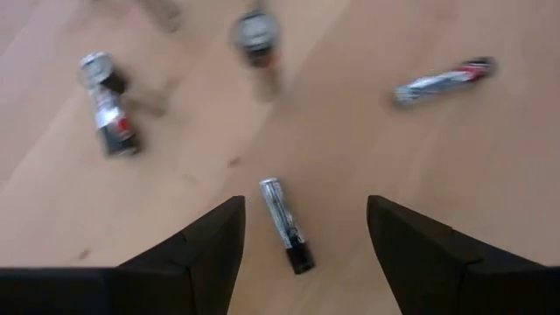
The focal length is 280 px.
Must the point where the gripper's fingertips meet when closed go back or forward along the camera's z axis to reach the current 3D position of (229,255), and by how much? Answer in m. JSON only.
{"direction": "back", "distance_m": 0.025}

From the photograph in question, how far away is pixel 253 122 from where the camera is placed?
0.142 m

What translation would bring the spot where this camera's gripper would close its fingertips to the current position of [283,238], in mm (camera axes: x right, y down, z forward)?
(-10, 17, 23)

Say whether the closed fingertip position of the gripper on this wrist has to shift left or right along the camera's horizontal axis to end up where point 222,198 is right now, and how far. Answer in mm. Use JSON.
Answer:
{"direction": "left", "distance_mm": 39}

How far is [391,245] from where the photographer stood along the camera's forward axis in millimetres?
88

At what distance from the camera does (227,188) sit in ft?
0.457

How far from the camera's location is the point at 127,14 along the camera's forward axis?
6.03 inches

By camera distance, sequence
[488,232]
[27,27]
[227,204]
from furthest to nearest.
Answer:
[27,27], [488,232], [227,204]

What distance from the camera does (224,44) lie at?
0.148 metres

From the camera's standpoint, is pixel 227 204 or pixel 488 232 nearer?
pixel 227 204

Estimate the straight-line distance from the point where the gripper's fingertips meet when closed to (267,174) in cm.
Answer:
3.6

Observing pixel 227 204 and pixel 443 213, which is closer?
pixel 227 204

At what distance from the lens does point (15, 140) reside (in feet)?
0.488

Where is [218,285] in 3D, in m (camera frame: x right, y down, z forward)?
(-0.017, 0.033, 0.075)

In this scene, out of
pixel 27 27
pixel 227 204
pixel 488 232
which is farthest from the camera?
pixel 27 27

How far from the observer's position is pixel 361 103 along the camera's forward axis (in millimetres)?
139

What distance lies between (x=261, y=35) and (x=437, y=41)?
3.91 inches

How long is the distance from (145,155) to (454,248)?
0.449 feet

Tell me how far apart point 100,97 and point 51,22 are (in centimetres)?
6.3

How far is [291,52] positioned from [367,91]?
4.3 centimetres

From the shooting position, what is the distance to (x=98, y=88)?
0.138m

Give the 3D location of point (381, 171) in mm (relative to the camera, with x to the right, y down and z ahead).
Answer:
(48, 5, 135)

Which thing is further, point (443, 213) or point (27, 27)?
point (27, 27)

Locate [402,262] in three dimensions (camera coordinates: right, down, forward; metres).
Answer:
(0.035, 0.029, 0.081)

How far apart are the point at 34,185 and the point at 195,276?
13.9cm

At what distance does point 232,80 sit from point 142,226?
0.281 ft

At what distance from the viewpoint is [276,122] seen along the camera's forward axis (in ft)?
0.464
